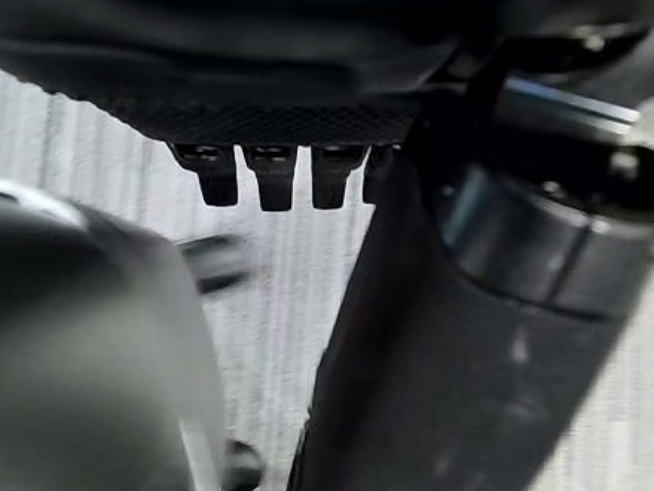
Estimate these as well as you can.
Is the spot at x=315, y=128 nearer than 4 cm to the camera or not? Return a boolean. false
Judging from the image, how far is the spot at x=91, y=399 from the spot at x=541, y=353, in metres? Looks like 0.108 m.
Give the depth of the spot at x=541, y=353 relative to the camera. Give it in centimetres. That's 4.9 cm.
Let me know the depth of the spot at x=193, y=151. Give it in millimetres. About 121 mm.
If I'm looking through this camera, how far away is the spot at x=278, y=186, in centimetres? It's about 14.6 cm away.
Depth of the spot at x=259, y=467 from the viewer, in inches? About 22.3 in.
